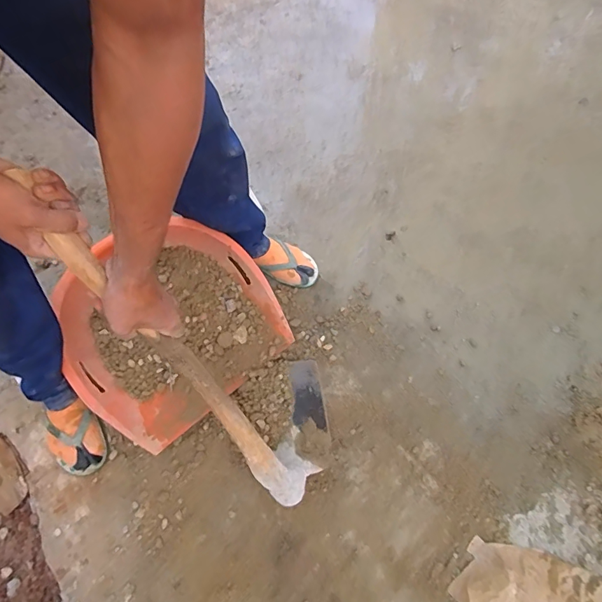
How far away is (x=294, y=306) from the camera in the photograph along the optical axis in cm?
99.6

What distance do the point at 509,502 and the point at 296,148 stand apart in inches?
40.55

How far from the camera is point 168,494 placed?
814 millimetres

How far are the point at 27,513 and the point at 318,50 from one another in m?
1.536

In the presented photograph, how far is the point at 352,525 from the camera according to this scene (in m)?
0.798

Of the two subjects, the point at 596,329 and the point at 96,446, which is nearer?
the point at 96,446

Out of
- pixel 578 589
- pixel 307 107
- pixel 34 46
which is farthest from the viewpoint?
pixel 307 107

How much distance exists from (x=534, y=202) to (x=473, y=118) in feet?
1.309

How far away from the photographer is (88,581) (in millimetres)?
755

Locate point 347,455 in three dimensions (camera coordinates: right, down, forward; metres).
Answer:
(0.096, 0.315, 0.854)

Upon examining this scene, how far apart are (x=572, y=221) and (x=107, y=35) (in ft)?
3.675

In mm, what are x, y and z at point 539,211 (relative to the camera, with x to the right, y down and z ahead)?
(620, -232, 1085)

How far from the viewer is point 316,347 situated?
37.41 inches

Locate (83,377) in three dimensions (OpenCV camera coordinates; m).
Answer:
(-0.431, 0.150, 0.826)

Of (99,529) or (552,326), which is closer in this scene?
(99,529)

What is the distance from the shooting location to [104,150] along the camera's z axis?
0.381 m

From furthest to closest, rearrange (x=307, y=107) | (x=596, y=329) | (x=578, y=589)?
1. (x=307, y=107)
2. (x=596, y=329)
3. (x=578, y=589)

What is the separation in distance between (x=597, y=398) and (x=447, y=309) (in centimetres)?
35.4

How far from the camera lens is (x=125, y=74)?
0.333 m

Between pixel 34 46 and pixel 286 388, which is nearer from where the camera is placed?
pixel 34 46

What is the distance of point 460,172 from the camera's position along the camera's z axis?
119.2cm

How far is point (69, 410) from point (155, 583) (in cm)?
36.0

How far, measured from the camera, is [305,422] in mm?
843
